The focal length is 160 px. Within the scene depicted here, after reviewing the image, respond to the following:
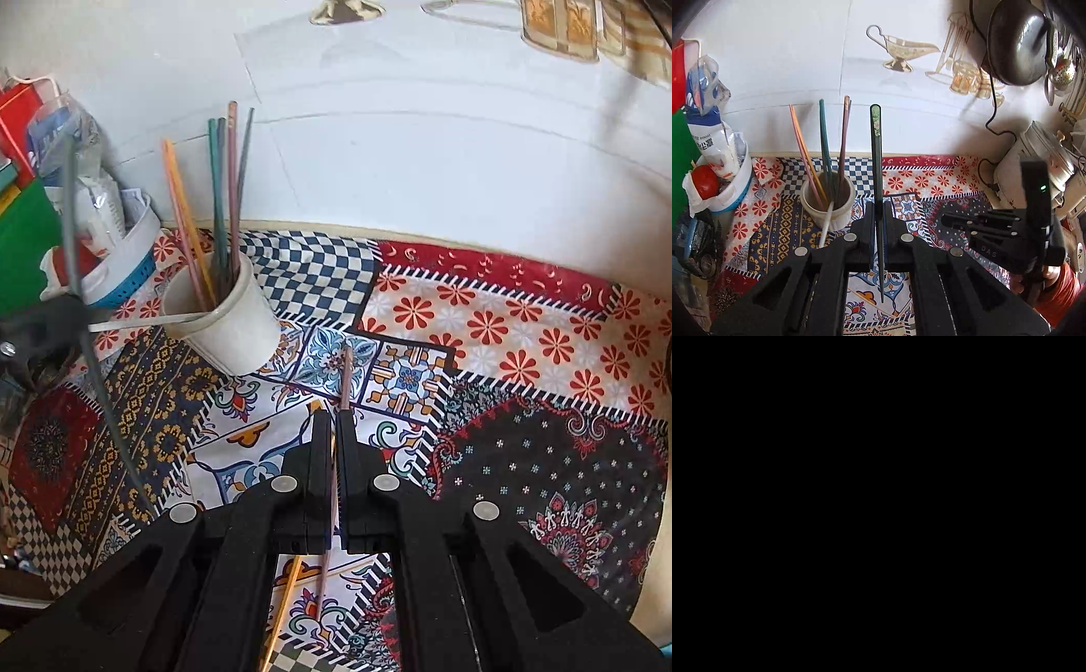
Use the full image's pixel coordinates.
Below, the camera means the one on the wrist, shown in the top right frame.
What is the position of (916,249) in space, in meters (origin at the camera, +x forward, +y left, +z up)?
(0.069, -0.018, -0.041)

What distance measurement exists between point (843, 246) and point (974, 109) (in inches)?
16.08

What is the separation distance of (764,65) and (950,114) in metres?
0.411

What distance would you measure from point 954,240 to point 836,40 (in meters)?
0.471

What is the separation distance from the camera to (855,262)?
6.6 centimetres

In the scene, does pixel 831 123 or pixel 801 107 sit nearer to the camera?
pixel 801 107

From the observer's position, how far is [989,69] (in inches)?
9.42

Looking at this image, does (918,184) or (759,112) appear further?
(918,184)

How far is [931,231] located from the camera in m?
0.327

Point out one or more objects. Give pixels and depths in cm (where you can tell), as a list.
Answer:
- dark pan [1016,44]
- white ribbed cup [827,204]
- rice cooker [1010,176]: 36.9 cm
- dark green chopstick [876,160]: 13.1 cm

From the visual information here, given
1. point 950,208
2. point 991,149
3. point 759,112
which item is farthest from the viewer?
point 991,149

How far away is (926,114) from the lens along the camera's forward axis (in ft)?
1.094

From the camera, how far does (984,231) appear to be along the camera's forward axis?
0.451 feet

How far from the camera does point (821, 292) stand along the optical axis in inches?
1.67

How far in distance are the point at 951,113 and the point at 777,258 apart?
0.491 meters

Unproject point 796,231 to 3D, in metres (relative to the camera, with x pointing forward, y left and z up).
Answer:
(0.275, 0.170, -0.132)

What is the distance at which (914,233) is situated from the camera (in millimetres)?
320

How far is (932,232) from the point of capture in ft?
1.067
